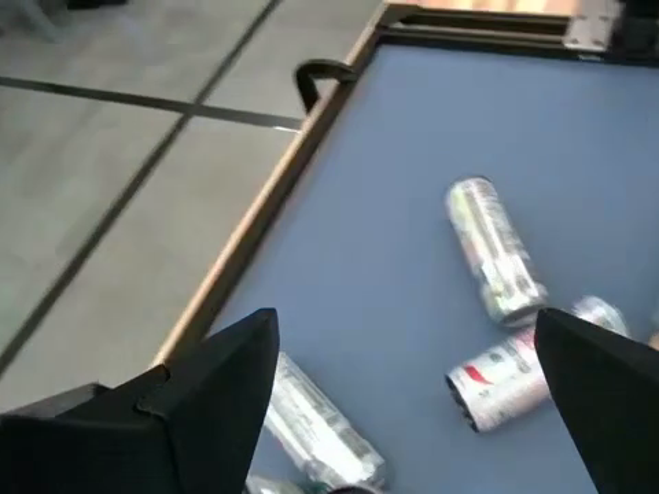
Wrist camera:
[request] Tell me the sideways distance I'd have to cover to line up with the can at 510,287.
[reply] The lateral offset of the can at 510,287 from the gripper fingertips is 120 millimeters right.
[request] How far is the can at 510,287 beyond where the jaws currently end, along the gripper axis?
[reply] The fingertips would draw level with the can at 510,287 after a forward move of 276 millimeters.
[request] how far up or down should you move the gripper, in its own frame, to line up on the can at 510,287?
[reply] The gripper's vertical error to the can at 510,287, expressed in its own frame, is 117 millimeters down.
